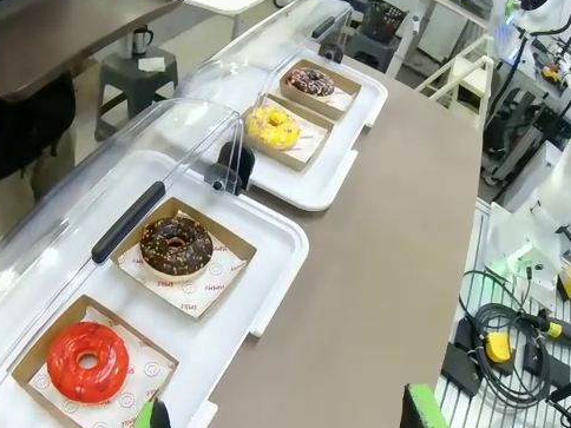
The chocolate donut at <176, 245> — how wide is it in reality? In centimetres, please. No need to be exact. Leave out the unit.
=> 9
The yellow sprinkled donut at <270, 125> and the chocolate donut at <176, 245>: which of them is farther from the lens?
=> yellow sprinkled donut
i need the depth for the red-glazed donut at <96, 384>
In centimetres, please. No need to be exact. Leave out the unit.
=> 42
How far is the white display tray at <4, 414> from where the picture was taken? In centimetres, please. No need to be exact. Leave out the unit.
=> 40
